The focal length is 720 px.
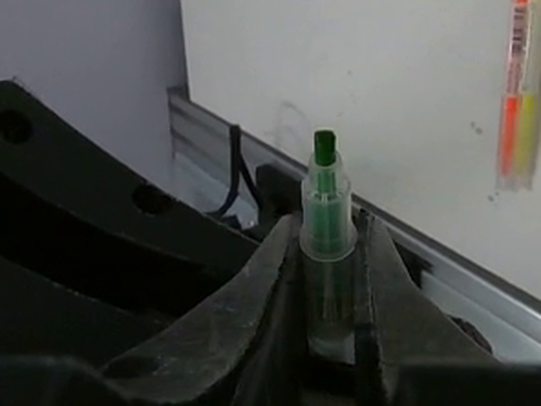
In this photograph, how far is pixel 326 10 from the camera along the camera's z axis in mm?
484

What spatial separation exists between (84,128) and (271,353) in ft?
2.222

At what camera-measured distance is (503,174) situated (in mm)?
380

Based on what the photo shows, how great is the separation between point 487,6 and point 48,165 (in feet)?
0.884

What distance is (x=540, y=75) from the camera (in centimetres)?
33.6

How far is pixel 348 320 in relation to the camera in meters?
0.140

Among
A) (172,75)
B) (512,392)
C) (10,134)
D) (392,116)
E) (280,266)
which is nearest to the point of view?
(512,392)

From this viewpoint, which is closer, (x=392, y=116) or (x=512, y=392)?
(x=512, y=392)

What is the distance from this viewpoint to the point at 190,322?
95mm

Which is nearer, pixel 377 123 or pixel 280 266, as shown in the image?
pixel 280 266

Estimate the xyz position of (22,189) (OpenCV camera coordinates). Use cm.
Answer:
(-5.0, -0.3, 15.4)

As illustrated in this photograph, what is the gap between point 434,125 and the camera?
0.420 m

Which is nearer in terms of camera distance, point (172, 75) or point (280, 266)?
point (280, 266)

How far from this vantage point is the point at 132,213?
0.162 m

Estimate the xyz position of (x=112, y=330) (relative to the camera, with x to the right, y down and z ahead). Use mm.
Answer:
(-31, 25, 148)

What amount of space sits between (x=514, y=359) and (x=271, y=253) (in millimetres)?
333

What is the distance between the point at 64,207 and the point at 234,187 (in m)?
0.494

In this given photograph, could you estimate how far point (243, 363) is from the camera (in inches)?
3.14

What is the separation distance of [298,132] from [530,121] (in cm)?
24.0

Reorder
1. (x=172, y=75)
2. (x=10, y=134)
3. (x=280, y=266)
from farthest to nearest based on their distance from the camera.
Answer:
1. (x=172, y=75)
2. (x=10, y=134)
3. (x=280, y=266)

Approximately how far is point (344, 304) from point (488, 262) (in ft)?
0.968

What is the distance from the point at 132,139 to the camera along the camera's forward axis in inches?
29.99

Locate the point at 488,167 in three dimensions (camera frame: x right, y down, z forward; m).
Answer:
(0.121, -0.020, 0.388)
